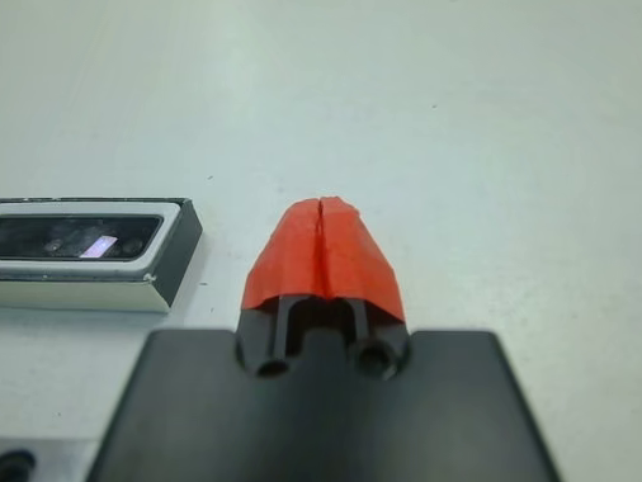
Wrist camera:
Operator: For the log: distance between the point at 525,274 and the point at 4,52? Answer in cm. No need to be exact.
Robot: 53
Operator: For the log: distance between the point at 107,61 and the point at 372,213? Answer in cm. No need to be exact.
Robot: 32
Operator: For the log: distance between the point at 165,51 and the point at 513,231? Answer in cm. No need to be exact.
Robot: 34
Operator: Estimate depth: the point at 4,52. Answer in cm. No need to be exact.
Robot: 39
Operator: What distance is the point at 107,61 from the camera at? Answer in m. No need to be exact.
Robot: 0.35
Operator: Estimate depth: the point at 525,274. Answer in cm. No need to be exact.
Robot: 15
